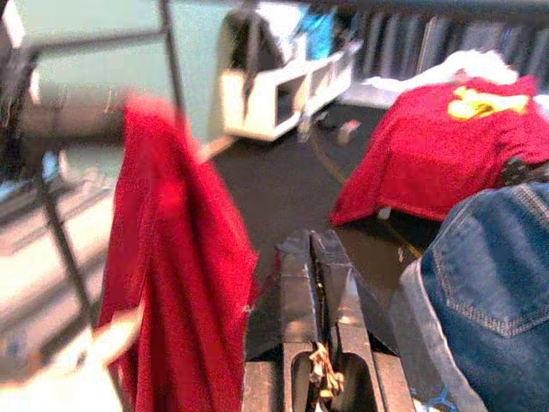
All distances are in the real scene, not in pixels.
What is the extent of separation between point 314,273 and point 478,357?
0.261 metres

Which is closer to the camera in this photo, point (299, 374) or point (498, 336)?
point (299, 374)

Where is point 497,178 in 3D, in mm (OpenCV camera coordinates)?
(690, -69, 1065)

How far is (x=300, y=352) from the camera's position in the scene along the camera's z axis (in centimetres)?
6.4

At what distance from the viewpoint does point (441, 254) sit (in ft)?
1.015

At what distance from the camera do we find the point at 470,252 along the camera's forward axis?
0.288 metres

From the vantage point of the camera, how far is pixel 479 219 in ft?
0.947

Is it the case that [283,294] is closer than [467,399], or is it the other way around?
[283,294]

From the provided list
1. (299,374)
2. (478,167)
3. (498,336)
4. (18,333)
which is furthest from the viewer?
(478,167)

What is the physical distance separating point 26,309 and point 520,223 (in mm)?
969

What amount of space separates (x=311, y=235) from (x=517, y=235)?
0.238 metres

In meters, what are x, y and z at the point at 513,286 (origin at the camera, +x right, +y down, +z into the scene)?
(0.179, 0.063, 0.259)

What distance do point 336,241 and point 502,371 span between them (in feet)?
0.793

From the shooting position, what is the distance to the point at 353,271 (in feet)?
0.267

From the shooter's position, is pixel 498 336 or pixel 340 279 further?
pixel 498 336

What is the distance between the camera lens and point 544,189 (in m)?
0.257

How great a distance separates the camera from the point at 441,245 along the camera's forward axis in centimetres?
31.1

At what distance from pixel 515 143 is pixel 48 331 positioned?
1.434 m

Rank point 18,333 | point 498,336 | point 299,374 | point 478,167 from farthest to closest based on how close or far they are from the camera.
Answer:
1. point 478,167
2. point 18,333
3. point 498,336
4. point 299,374

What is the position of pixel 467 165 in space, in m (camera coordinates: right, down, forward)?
(0.633, -0.119, 1.134)

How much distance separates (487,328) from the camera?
0.263 meters

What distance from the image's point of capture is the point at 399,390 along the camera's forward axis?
0.061m

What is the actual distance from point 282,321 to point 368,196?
1307mm
